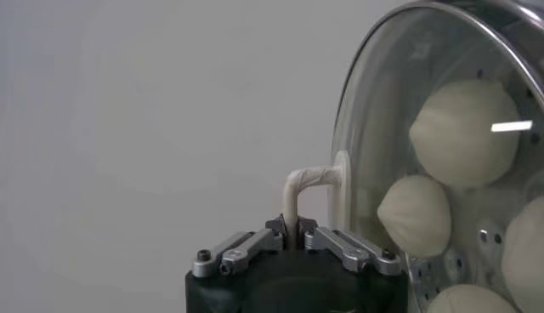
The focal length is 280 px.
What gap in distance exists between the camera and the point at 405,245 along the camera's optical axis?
252mm

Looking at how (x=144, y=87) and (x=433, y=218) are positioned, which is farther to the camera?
(x=144, y=87)

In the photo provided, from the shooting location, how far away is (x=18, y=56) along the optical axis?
529mm

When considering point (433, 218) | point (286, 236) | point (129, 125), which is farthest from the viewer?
point (129, 125)

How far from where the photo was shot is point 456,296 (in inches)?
7.64

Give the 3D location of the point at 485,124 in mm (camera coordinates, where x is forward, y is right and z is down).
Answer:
(214, 165, -26)

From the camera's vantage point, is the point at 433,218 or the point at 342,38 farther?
the point at 342,38

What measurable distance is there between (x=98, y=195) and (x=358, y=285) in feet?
1.77

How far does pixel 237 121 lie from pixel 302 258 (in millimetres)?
406

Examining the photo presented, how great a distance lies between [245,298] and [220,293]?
13mm

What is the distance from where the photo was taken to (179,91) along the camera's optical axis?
20.83 inches

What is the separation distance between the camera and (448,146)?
0.21 meters

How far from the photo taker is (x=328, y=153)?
548 mm

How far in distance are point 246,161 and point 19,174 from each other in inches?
17.09

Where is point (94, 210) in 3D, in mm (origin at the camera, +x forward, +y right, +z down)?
(526, -339, 100)

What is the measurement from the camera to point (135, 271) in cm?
52.8

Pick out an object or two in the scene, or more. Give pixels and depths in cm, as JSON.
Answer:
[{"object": "steamed baozi", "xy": [464, 132], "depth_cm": 21.8}]

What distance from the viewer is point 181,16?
53.9 cm
